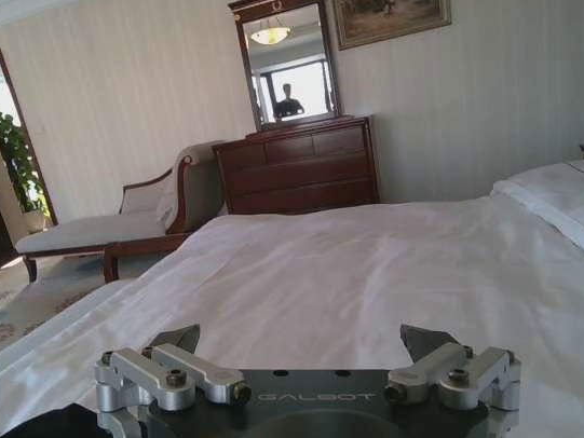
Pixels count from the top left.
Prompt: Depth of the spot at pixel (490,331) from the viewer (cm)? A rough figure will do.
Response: About 61 centimeters

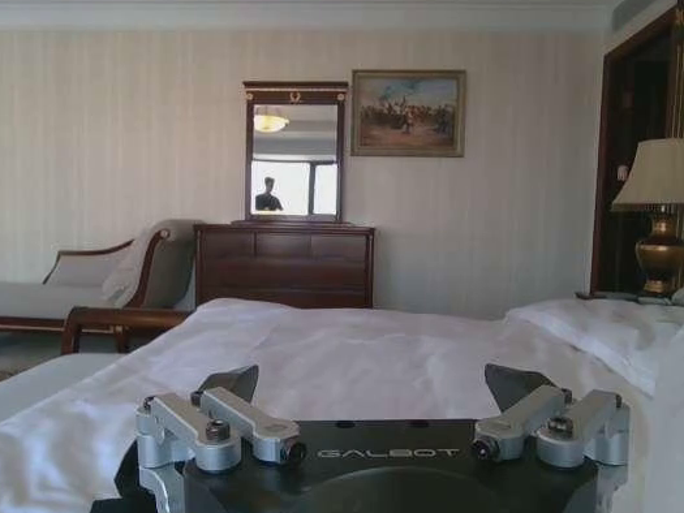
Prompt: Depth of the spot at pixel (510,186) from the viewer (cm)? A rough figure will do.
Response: About 361 centimeters

